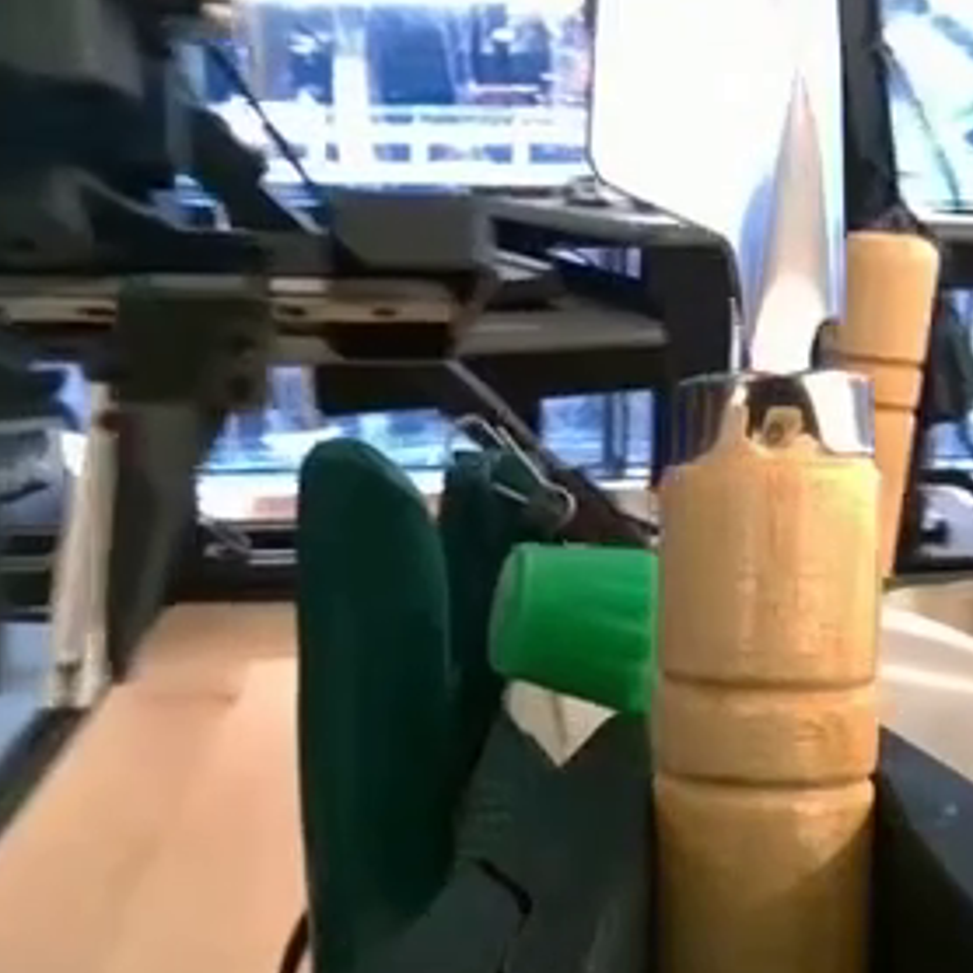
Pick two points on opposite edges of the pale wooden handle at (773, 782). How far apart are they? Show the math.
Real size ≈ 1.7 cm
Edges: (653, 778), (873, 787)
Size in pixels = sqrt((873 - 653)^2 + (787 - 778)^2) = 220 px
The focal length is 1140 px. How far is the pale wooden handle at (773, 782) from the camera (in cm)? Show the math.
Distance = focal length * real size / size in pixels = 1140 * 1.7 / 220 = 8.8 cm
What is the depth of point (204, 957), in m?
0.313
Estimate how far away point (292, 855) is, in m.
0.358
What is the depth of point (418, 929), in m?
0.066
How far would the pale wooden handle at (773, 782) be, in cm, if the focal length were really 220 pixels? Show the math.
Distance = focal length * real size / size in pixels = 220 * 1.7 / 220 = 1.7 cm
